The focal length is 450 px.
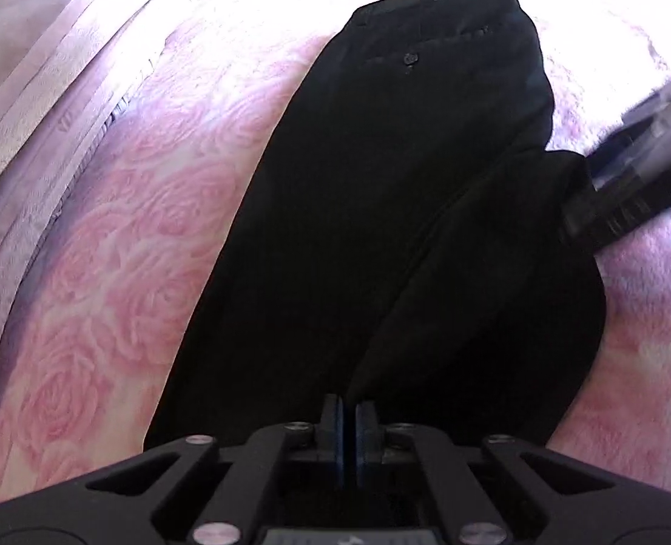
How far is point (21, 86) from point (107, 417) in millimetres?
416

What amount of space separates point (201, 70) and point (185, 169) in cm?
23.2

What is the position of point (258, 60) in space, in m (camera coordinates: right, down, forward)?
(-0.102, -0.280, 0.545)

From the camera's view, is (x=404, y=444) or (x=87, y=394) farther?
(x=87, y=394)

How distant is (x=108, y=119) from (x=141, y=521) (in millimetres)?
641

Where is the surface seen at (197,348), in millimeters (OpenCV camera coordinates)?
(-96, 51, 302)

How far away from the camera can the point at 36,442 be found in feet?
1.07

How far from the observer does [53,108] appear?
18.22 inches

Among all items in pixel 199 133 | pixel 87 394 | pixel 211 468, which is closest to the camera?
pixel 211 468

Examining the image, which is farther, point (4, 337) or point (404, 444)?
point (4, 337)

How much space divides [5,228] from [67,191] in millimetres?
119

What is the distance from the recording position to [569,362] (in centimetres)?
20.8

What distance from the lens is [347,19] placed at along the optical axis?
54.5 centimetres

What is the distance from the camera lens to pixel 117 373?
12.96 inches

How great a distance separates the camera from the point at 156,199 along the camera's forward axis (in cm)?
43.7

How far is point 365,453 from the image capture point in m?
0.10

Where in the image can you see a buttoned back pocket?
[407,59]

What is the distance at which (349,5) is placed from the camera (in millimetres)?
571
